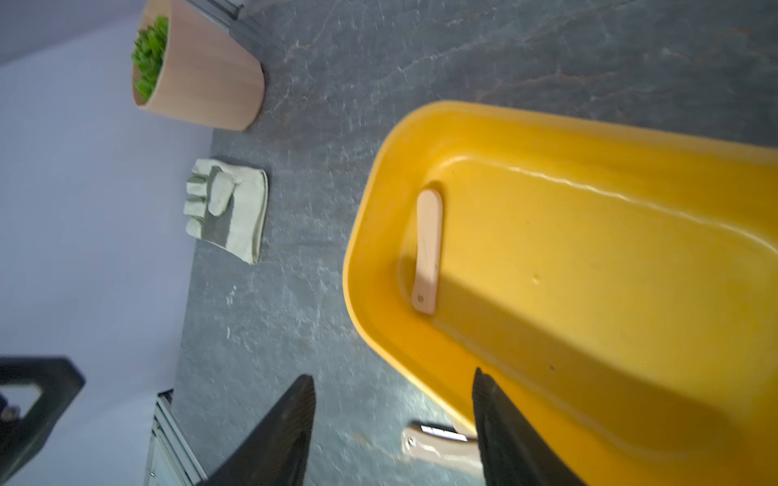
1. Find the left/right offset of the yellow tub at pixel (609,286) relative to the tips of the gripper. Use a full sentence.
The side-to-side move that centers the gripper on the yellow tub at pixel (609,286) is 13.7cm to the right.
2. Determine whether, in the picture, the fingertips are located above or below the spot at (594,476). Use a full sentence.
The fingertips appear above the spot at (594,476) in the picture.
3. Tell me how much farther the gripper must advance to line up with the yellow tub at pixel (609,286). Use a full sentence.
The yellow tub at pixel (609,286) lies ahead of the gripper tips, along the gripper axis, by 7.9cm.
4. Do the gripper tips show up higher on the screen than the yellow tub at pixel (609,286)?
No.
